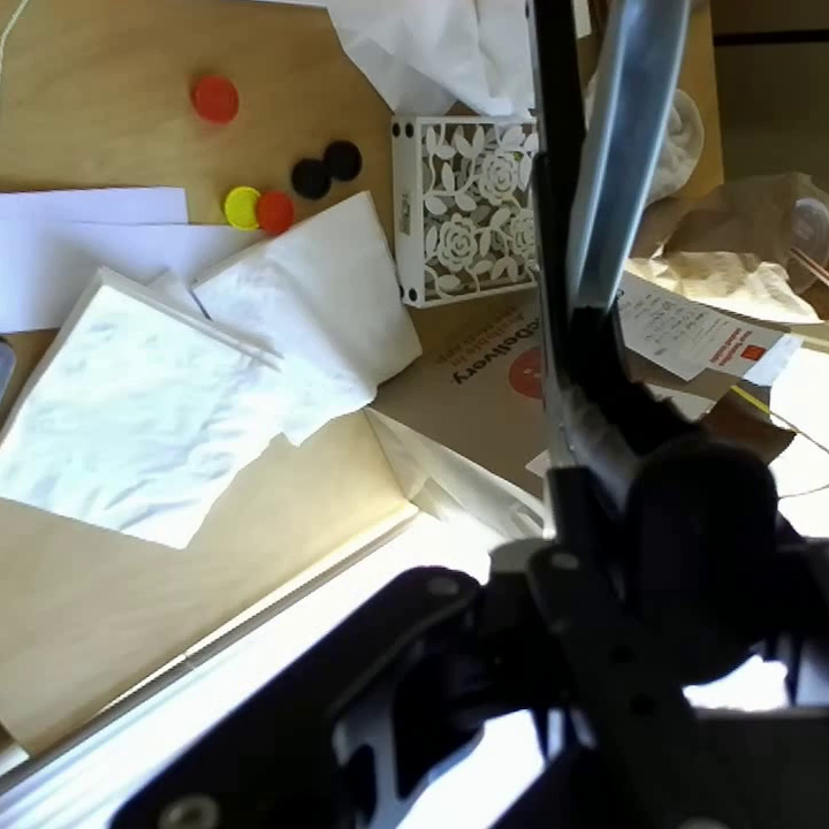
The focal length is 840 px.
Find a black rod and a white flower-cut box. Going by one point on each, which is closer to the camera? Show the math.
Black rod: at (769, 38), depth ~ 143.8 cm
White flower-cut box: at (463, 157), depth ~ 71.3 cm
Compare the depths: 71.3 < 143.8
Answer: white flower-cut box
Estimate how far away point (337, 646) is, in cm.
10.7
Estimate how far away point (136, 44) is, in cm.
55.7
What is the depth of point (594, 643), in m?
0.100
